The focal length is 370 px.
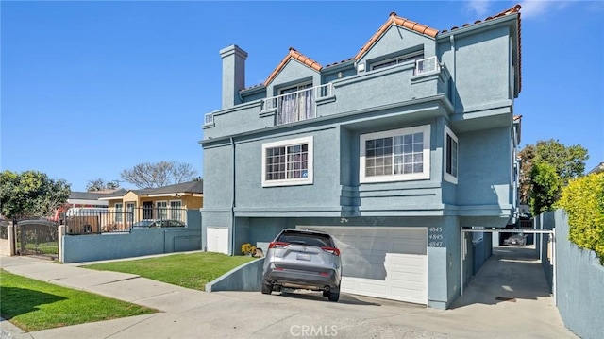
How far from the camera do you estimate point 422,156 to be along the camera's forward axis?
37.5 feet

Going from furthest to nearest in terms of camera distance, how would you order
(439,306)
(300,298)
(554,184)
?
(554,184), (439,306), (300,298)

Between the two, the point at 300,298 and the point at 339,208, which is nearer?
the point at 300,298

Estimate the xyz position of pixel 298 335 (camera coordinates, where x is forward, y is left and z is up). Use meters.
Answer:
(6.09, 0.05, -2.76)

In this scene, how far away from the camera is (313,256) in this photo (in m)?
8.69

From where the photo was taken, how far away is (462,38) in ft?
39.4

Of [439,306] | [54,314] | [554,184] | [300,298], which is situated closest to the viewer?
[54,314]

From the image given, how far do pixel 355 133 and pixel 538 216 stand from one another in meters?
15.5

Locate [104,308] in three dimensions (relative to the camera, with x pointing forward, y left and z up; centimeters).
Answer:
(743, 401, -282)

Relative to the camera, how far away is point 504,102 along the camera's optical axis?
1094cm

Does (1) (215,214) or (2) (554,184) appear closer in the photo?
(1) (215,214)

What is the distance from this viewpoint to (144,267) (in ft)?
40.1

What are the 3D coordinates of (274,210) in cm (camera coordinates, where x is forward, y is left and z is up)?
(1377, 105, -153)

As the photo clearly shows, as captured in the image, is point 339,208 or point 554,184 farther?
point 554,184

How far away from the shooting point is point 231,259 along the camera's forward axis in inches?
544

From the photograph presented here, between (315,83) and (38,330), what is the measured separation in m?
11.9

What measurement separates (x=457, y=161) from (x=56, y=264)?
48.7ft

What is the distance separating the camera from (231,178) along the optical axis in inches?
604

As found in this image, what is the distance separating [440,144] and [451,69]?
2.87 metres

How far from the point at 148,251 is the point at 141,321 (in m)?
10.4

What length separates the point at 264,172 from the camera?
46.4 ft

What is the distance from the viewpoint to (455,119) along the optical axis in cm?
1174

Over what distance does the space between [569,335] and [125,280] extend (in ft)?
36.0
